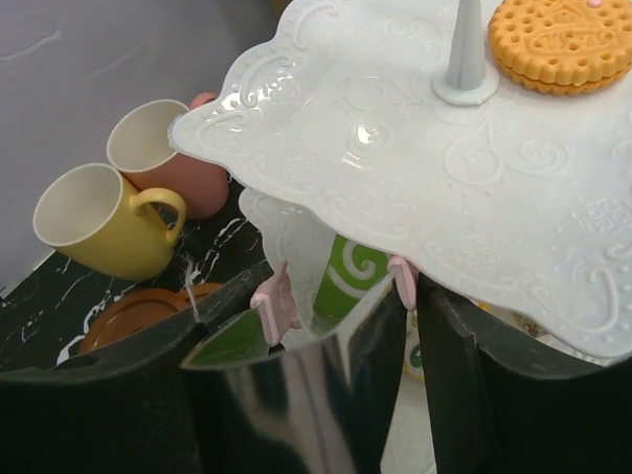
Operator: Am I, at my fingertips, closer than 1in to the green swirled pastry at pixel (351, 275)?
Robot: No.
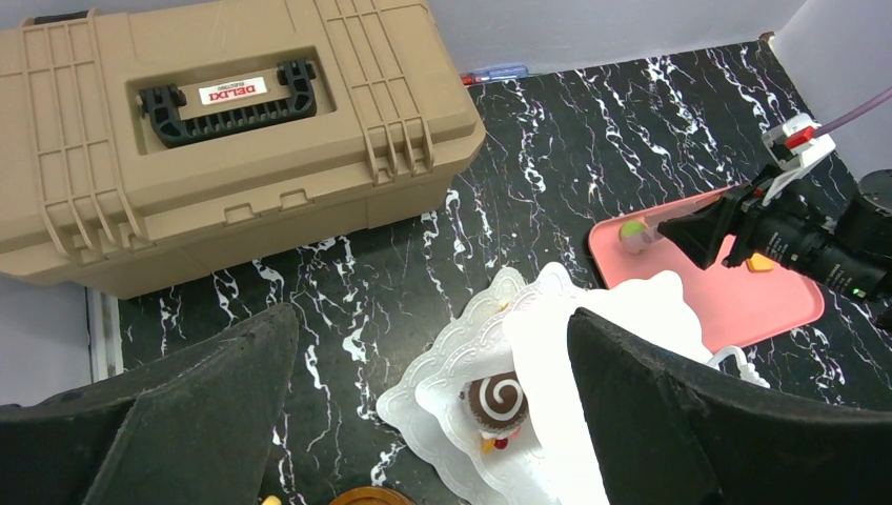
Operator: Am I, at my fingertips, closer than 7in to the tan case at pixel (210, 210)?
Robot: No.
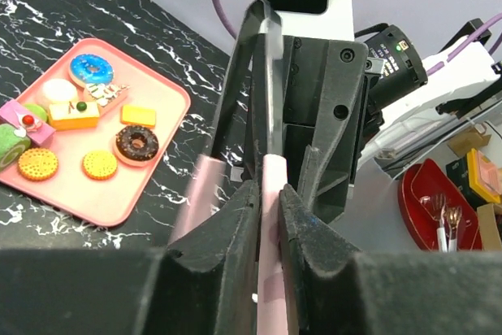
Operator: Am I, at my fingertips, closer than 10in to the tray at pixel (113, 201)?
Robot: No.
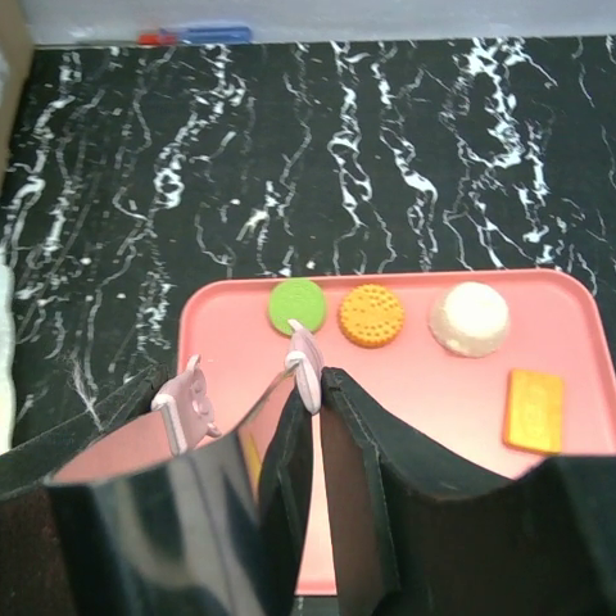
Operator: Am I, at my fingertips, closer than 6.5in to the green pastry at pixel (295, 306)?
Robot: No.
